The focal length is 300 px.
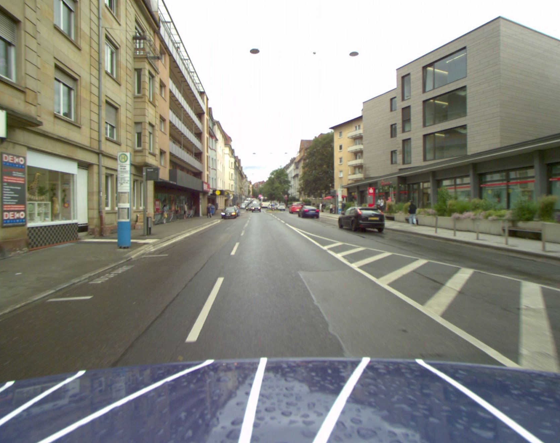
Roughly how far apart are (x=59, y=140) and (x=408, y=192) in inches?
1215

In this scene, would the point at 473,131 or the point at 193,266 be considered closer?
the point at 193,266

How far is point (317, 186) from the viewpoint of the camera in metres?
68.6

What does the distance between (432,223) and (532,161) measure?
20.7ft

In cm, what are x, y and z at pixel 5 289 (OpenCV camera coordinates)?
(-586, 143, 621)

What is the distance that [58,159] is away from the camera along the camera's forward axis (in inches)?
428

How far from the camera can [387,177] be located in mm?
35148

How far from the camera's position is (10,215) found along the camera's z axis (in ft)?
28.2

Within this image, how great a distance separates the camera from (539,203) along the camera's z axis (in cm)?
1407

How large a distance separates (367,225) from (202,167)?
27729 mm

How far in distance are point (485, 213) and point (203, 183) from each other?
27.8m

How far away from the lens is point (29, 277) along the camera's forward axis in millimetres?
7229

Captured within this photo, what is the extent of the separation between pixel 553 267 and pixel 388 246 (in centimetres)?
467

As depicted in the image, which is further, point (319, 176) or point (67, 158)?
point (319, 176)

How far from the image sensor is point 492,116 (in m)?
25.9

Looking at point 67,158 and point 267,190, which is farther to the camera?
point 267,190

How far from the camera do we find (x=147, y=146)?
17889 mm

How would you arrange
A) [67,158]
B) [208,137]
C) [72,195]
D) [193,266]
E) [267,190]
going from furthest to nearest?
[267,190] > [208,137] > [72,195] > [67,158] > [193,266]

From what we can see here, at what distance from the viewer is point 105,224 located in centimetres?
1441

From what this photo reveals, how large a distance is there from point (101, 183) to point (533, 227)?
775 inches

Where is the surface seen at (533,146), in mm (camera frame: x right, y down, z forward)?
(13485, -4066, 16815)

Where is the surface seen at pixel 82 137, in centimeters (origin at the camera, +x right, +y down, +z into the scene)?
(-833, -354, 1215)

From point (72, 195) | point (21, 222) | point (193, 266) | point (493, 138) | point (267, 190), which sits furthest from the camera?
point (267, 190)
